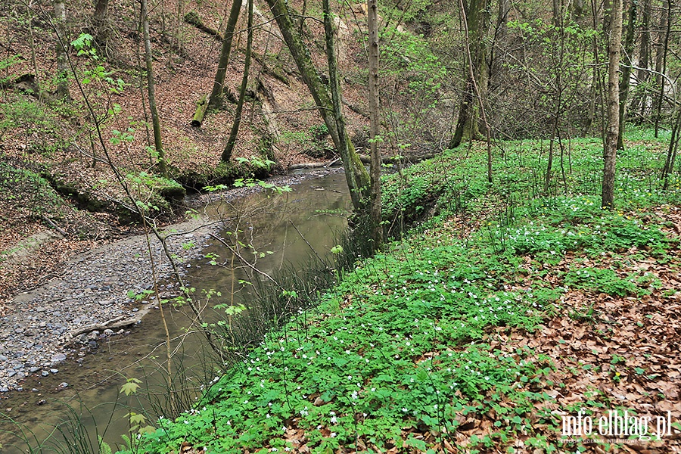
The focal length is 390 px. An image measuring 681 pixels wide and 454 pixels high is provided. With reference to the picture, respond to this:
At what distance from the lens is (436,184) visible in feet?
33.4

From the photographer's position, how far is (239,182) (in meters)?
4.57

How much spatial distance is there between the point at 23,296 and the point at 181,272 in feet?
9.96

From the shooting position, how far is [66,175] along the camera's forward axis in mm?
11523

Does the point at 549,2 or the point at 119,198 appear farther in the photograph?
the point at 549,2

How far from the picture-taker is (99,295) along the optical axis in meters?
8.23

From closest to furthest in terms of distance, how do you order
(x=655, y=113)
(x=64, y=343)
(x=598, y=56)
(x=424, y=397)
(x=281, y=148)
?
(x=424, y=397) → (x=64, y=343) → (x=598, y=56) → (x=655, y=113) → (x=281, y=148)

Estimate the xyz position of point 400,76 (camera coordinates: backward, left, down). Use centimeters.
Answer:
(-1532, -237, -591)

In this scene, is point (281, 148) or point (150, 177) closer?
point (150, 177)

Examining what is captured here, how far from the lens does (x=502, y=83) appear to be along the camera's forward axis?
15094mm

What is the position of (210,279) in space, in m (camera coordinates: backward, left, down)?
(-9.30, 3.10, 1.26)

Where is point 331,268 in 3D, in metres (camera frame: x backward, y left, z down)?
(-7.84, 0.18, 0.83)

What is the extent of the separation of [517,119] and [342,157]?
9.98 m

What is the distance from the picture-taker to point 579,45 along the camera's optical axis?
1064 cm

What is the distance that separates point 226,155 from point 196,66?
7.75 m

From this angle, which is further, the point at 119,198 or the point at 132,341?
the point at 119,198

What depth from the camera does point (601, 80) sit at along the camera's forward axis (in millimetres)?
10117

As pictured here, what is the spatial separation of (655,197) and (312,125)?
18.2 m

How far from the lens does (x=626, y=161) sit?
32.1 ft

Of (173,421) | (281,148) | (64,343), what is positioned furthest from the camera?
(281,148)

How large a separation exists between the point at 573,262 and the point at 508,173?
5187 mm

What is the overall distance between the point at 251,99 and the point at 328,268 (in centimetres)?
1612

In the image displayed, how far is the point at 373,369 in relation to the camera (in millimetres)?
3824
